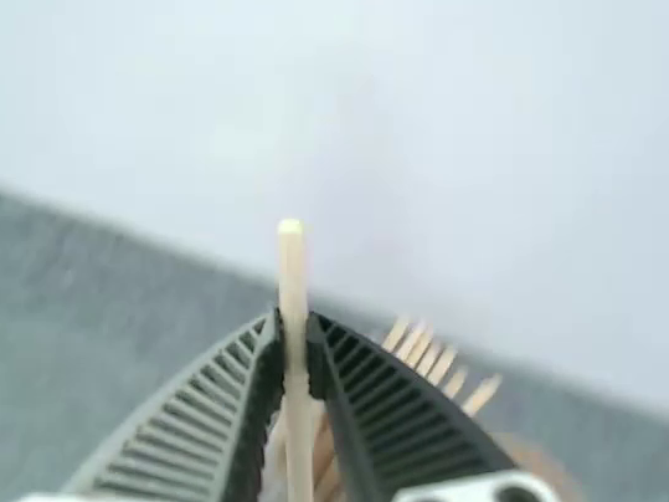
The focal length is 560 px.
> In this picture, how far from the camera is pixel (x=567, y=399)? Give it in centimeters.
58.3 cm.
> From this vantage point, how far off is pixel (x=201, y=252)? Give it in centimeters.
49.2 cm.
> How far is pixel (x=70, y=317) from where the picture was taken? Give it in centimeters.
41.9 cm.
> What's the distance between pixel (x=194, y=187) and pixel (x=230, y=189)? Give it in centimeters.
2.9 cm.
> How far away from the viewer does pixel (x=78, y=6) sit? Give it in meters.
0.348 m.
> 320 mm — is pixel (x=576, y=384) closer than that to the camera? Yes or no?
No.
